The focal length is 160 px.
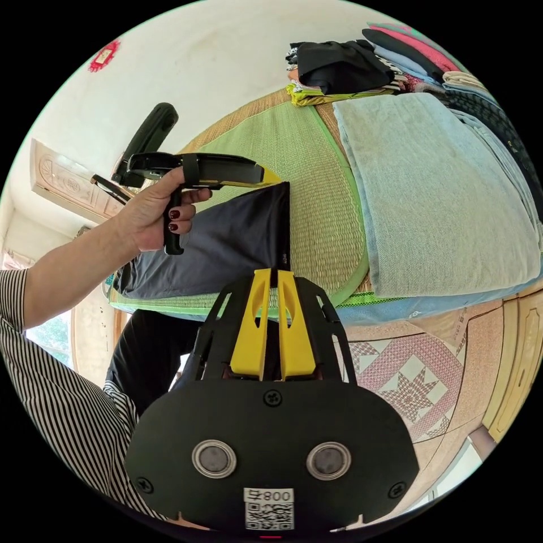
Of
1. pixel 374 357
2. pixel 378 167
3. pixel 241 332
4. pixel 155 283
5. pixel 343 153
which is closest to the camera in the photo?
pixel 241 332

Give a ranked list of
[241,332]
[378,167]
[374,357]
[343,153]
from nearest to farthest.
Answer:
1. [241,332]
2. [378,167]
3. [343,153]
4. [374,357]

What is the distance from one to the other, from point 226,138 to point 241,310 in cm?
57.9

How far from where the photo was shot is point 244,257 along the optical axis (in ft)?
0.700

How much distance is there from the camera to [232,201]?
0.258m

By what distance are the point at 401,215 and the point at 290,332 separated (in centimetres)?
14.1

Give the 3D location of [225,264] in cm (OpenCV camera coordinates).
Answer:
(-7.0, -1.8, 22.7)

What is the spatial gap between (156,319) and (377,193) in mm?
535

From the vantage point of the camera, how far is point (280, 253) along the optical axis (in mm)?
188

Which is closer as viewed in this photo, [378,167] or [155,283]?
[378,167]

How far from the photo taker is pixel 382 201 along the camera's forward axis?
12.4cm

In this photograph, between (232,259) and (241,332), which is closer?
(241,332)

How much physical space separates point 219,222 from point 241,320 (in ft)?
0.747

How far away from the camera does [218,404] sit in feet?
0.133

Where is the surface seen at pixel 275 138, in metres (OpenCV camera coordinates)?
(0.006, -0.305, 0.274)

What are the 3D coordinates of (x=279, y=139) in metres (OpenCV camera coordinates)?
(0.013, -0.298, 0.269)

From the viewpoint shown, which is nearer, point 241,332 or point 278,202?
point 241,332

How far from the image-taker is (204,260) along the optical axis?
0.252 metres

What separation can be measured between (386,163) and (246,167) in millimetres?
164

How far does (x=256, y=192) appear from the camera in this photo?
0.785ft

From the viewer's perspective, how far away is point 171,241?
6.61 inches

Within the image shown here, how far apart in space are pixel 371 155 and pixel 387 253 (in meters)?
0.142

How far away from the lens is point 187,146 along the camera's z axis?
0.582 meters
